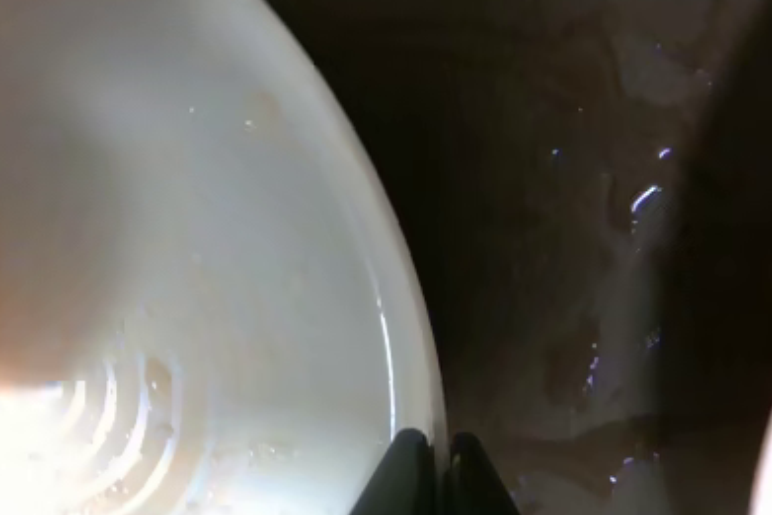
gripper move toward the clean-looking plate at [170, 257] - 0.05m left / 0.02m up / 0.03m forward
